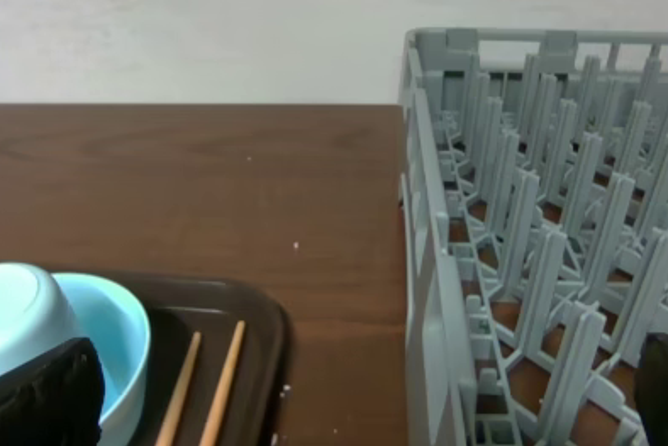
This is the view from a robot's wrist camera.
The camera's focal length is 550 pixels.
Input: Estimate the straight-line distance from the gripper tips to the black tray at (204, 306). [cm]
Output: 26.4 cm
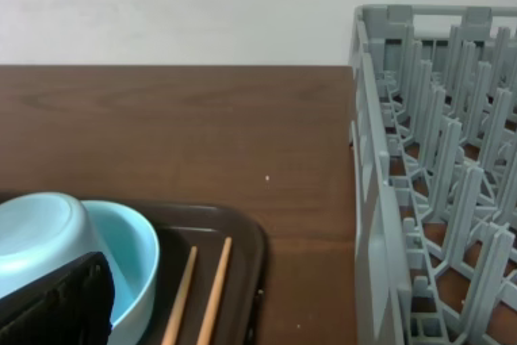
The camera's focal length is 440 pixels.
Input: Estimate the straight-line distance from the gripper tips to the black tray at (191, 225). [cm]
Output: 26.6 cm
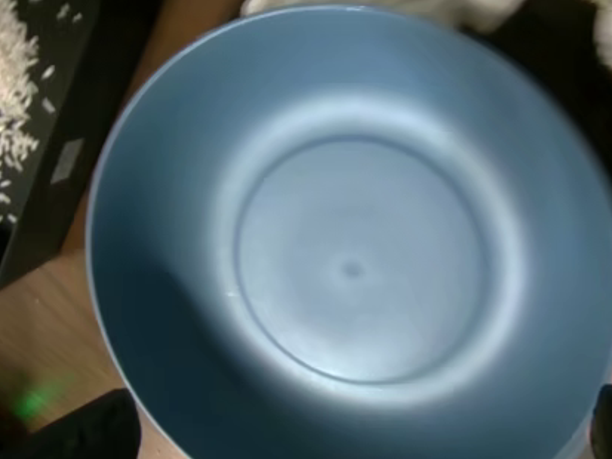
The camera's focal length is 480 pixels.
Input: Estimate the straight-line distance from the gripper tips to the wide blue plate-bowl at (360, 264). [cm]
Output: 12.7 cm
